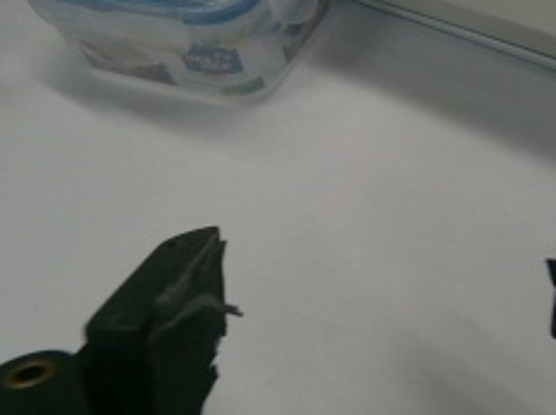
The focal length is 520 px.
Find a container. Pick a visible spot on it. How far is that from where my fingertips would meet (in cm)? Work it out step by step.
Where the fingertips would meet: pixel (386, 261), depth ~ 11.2 cm
Container: pixel (180, 8), depth ~ 18.2 cm
Ahead = object depth - fingertip depth = 18.2 - 11.2 = 7.0 cm
Right of the fingertips ~ -6.7 cm
Down from the fingertips ~ -8.5 cm
Straight-line distance = sqrt(ahead**2 + right**2 + down**2) = sqrt(7.0**2 + (-6.7)**2 + (-8.5)**2) = 12.9 cm
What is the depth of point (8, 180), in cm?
22.0
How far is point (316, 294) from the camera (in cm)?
16.6
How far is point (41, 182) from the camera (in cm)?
21.6
